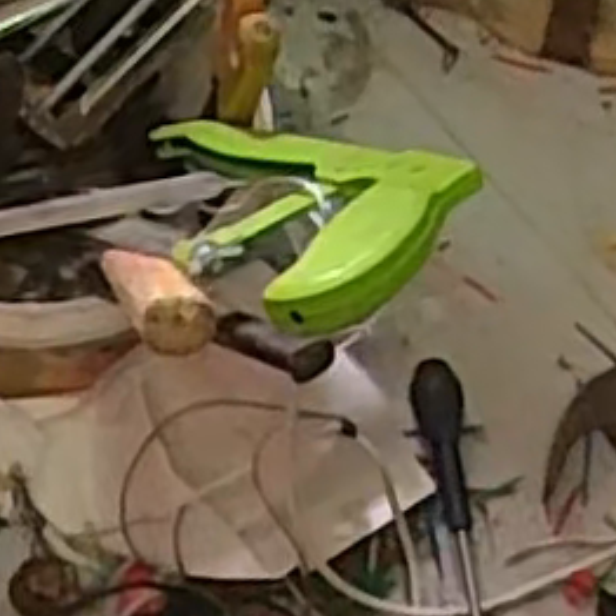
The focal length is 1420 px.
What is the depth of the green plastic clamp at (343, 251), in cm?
62.7
